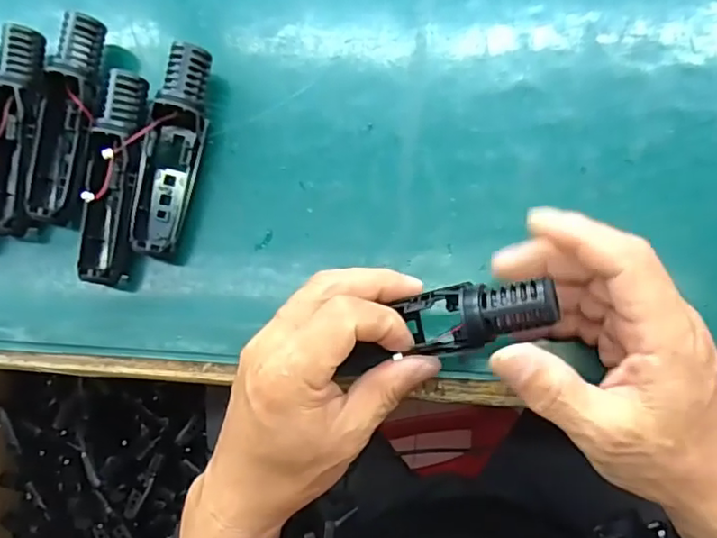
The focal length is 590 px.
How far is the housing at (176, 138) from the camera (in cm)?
34.8
